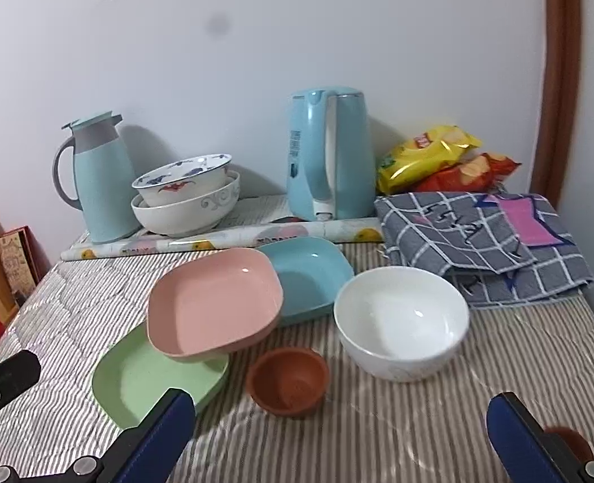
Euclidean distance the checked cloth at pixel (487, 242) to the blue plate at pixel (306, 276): 24.0 cm
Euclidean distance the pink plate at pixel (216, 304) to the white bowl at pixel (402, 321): 19.8 cm
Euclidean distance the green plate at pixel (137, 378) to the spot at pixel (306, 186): 34.7 cm
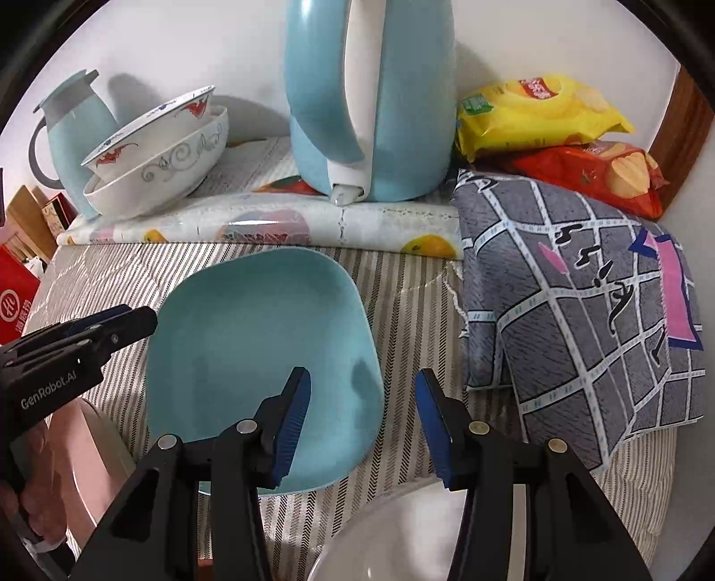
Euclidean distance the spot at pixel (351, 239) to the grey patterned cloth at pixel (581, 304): 15.3 cm
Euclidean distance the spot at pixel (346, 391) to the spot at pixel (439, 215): 12.9 cm
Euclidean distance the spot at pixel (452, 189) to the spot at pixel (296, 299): 16.9 cm
